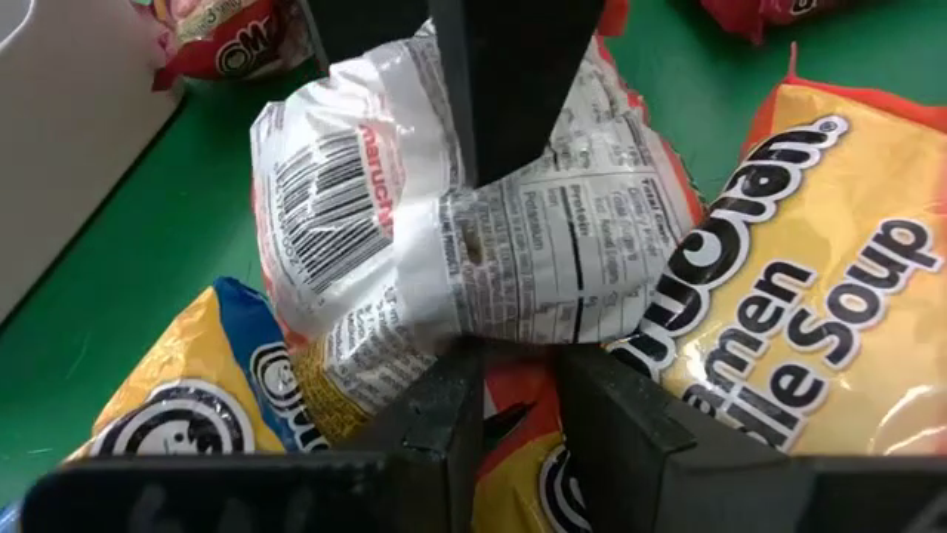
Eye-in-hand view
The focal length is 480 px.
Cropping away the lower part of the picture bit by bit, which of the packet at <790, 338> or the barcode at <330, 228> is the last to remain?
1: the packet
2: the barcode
2

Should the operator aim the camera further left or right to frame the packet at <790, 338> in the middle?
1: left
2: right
2

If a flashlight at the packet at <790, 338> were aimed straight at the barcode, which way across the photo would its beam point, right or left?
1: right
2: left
2

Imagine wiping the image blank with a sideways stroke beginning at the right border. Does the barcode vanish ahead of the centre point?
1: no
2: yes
1

